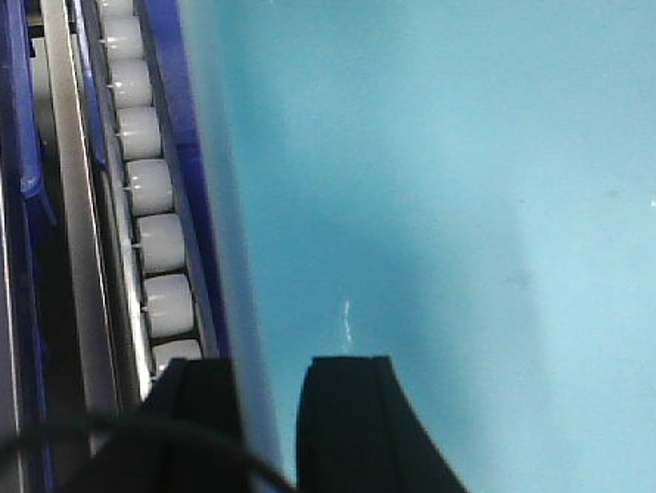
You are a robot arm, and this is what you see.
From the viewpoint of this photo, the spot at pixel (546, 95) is 209mm away.
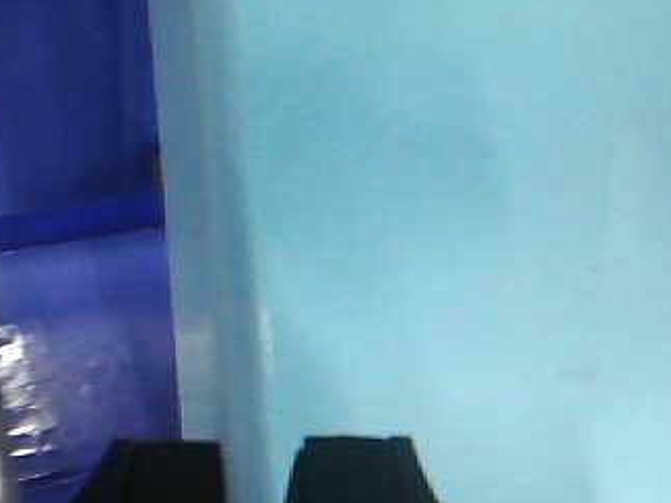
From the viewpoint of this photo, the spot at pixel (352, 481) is 99mm away.
